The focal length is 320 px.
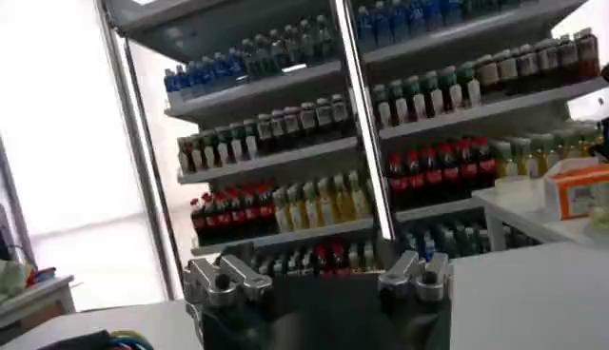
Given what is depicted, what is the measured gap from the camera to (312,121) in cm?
142.6

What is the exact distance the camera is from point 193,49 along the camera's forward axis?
1.737 metres

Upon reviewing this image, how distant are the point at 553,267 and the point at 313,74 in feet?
3.786

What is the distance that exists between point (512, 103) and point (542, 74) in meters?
0.180

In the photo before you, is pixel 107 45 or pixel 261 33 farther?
pixel 107 45

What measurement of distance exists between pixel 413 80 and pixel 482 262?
96.7 centimetres

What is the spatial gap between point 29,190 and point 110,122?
98.7 cm

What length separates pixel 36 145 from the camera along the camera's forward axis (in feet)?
8.087

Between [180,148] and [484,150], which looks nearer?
[484,150]

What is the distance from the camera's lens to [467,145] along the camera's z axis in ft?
4.256

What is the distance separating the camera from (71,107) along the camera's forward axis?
2356 mm

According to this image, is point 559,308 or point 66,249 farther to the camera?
point 66,249

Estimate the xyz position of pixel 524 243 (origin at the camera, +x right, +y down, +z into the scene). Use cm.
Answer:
(86.8, 24.7, 125.1)

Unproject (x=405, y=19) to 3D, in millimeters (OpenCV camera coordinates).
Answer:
(422, -697, 1352)

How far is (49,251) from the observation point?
8.366 ft

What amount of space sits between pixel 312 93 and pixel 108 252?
204.3 centimetres

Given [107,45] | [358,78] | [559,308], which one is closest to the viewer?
[559,308]

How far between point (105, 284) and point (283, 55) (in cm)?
227.9

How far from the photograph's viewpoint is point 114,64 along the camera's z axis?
218.9 centimetres

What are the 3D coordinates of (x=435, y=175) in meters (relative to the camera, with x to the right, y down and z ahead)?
(0.529, -0.024, 1.309)

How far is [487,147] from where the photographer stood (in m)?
1.281

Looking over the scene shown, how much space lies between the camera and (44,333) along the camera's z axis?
0.706 m

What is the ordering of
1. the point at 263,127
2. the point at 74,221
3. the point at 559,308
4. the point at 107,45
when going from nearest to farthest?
the point at 559,308 → the point at 263,127 → the point at 107,45 → the point at 74,221
